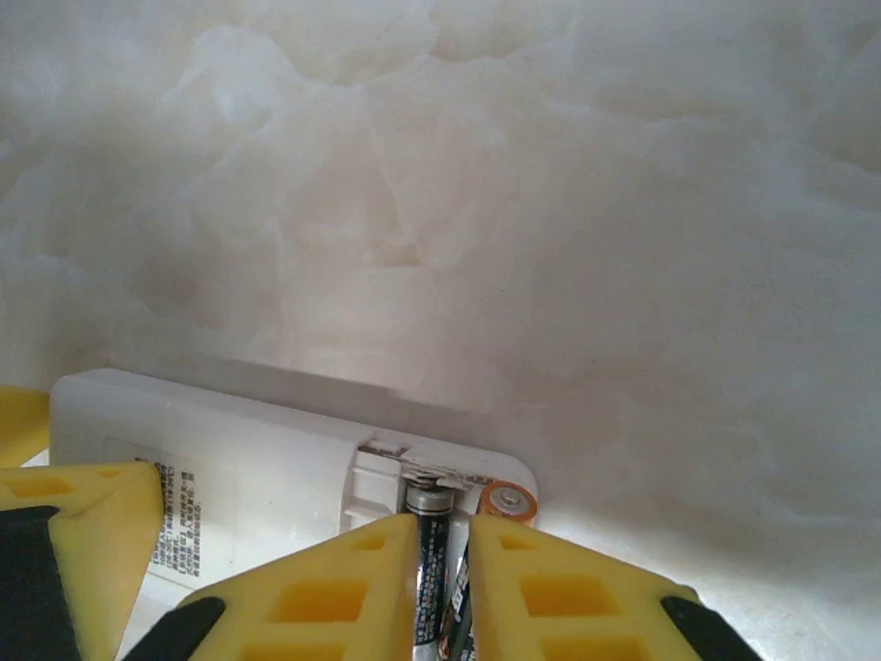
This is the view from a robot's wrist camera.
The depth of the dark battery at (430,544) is 4 inches.
